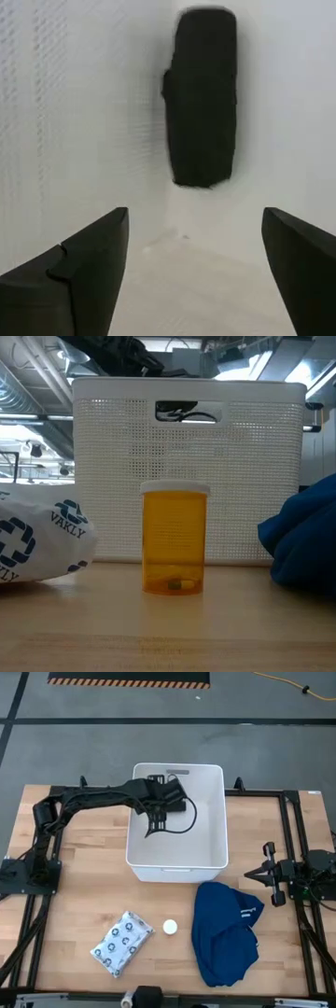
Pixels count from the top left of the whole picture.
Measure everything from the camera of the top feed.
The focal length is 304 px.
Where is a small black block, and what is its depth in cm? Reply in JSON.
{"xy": [204, 96], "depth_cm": 18.1}
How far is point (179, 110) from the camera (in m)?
0.190
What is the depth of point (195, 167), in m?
0.193
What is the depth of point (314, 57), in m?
0.181
